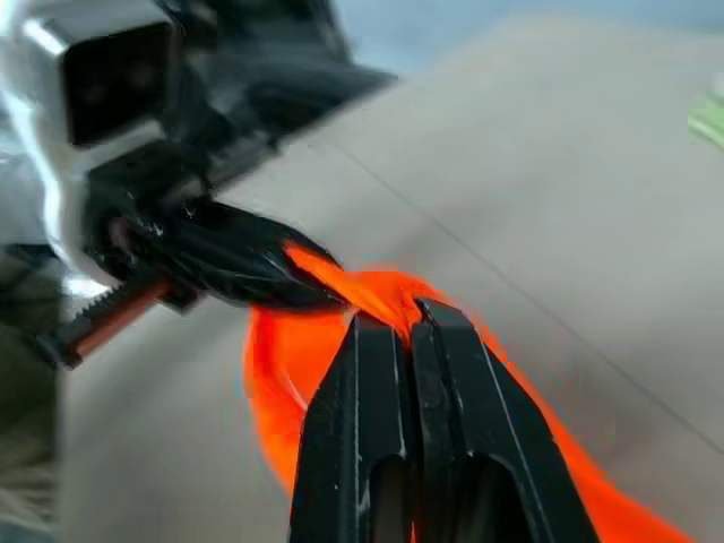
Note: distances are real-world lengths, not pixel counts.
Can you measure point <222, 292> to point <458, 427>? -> 0.105 m.
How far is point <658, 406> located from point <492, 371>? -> 0.245 m.
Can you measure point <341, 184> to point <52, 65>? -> 0.402 m.
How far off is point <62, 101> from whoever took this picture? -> 0.136 m.
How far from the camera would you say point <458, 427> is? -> 0.060 m.
